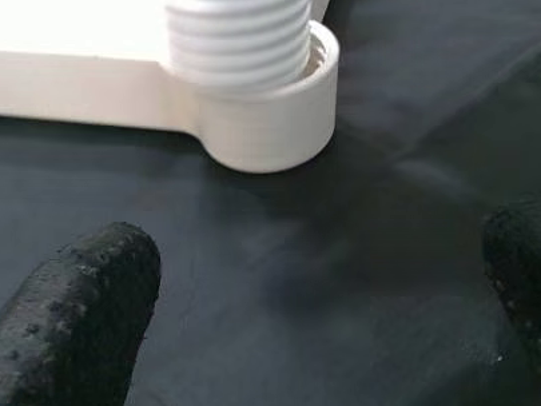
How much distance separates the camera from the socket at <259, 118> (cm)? 18.2 centimetres.
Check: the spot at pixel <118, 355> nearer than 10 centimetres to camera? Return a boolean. True
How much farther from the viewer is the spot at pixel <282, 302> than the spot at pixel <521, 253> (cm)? 7.1 centimetres.
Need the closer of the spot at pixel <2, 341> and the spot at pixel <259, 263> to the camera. The spot at pixel <2, 341>.
